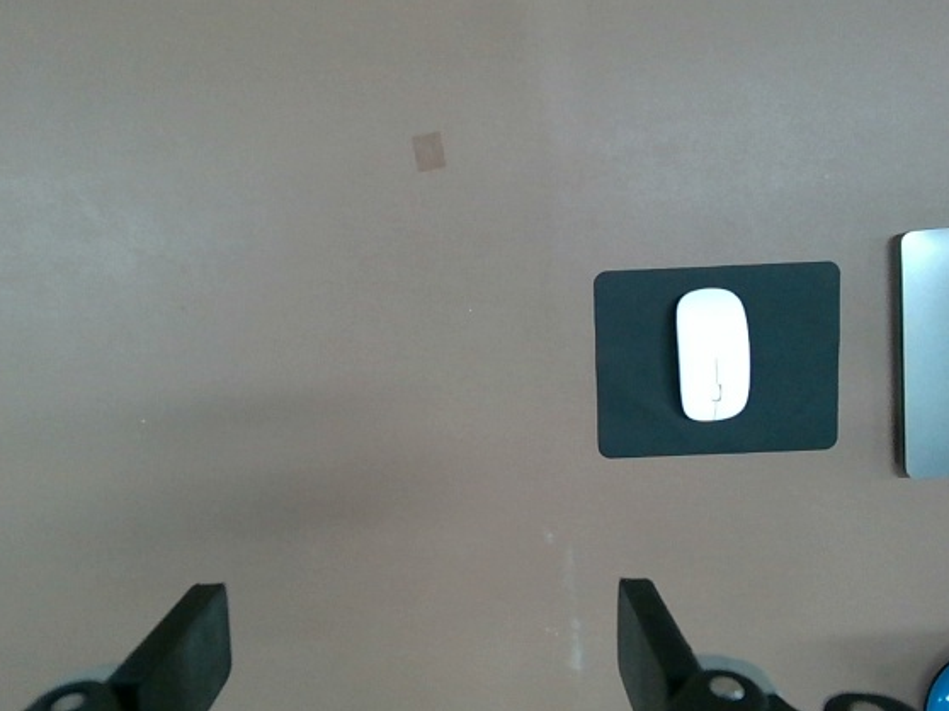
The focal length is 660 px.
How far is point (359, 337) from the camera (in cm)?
57.0
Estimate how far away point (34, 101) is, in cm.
55.5
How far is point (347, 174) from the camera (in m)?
0.555
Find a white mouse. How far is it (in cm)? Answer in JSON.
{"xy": [713, 335], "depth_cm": 54.4}
